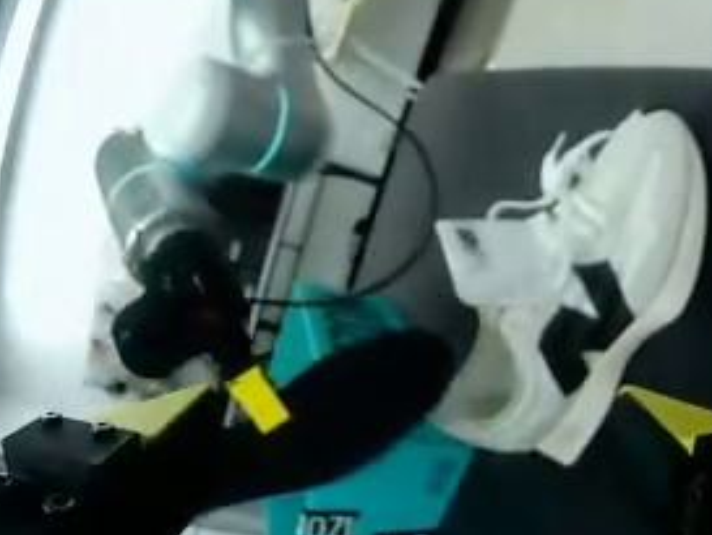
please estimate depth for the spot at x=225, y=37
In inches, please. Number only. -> 114.5
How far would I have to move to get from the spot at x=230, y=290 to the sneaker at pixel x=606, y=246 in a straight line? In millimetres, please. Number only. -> 273
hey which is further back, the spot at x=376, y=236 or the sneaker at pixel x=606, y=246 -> spot at x=376, y=236
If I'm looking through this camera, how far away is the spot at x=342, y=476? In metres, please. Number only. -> 0.340
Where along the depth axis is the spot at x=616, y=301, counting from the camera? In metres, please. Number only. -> 0.337
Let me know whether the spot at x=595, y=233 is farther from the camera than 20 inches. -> No.
